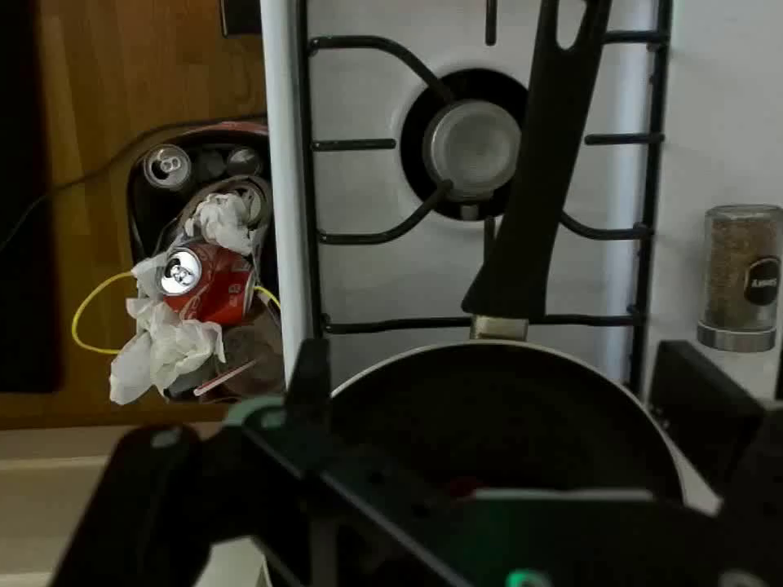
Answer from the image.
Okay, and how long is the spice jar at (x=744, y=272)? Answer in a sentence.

My estimate is 0.094 m.

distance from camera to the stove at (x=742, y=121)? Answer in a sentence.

The stove at (x=742, y=121) sits about 0.384 m away.

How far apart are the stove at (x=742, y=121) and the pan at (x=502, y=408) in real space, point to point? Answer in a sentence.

I'd say 0.239 m.

